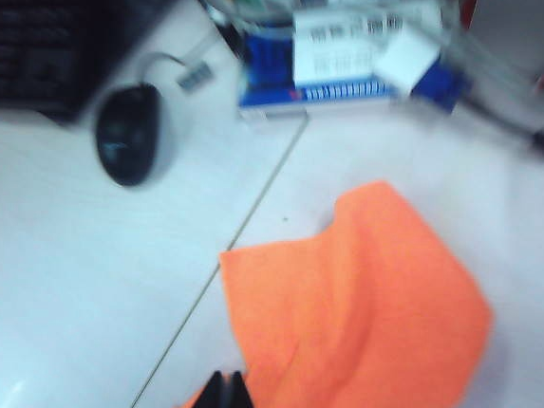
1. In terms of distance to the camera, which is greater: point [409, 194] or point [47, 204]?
point [47, 204]
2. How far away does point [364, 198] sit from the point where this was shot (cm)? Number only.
33.2
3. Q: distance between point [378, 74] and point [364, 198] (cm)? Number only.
12.1
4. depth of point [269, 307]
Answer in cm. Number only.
35.6
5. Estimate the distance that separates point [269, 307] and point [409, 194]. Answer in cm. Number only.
15.5
